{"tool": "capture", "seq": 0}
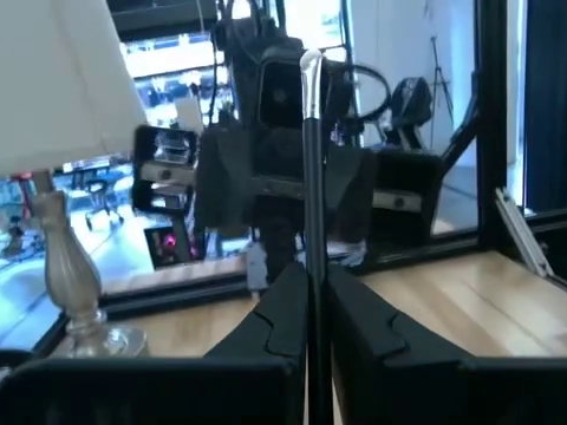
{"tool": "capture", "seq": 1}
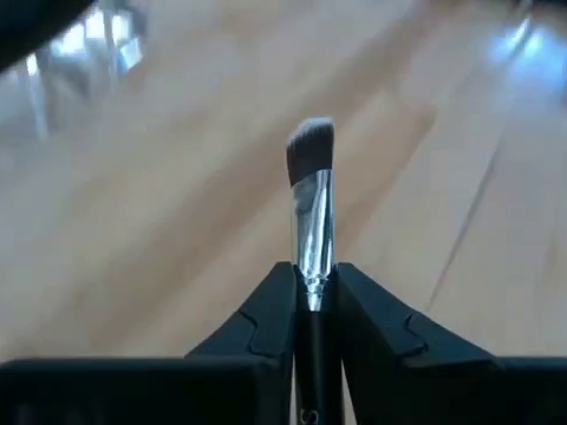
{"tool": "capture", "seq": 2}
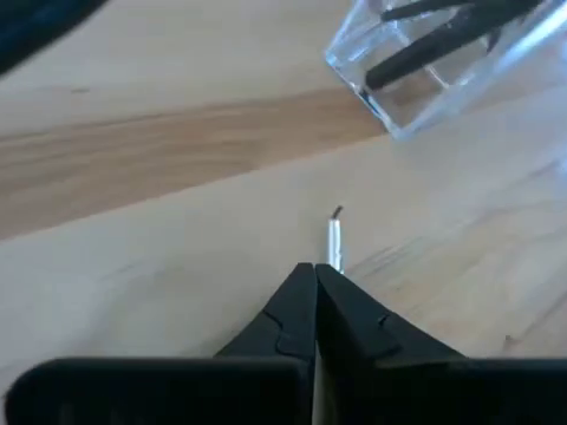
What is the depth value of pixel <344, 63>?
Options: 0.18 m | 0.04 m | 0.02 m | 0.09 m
0.18 m
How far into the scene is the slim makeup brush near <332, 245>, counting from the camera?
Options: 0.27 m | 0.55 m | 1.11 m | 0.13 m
0.13 m
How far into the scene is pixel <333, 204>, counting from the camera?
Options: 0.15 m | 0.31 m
0.15 m
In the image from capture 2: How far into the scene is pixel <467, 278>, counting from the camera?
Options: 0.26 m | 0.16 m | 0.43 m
0.16 m
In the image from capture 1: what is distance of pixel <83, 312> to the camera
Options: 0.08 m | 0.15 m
0.15 m
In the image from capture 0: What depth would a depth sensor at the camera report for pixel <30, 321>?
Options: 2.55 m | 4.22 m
2.55 m
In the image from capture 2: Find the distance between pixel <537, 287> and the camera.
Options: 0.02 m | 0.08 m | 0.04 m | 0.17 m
0.17 m
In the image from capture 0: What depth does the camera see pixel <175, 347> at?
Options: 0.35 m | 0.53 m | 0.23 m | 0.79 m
0.53 m
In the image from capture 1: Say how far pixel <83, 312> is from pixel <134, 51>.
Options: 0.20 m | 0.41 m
0.20 m
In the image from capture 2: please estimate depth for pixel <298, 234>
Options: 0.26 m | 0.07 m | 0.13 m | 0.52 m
0.13 m
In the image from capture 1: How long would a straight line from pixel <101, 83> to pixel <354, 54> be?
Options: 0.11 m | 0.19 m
0.19 m
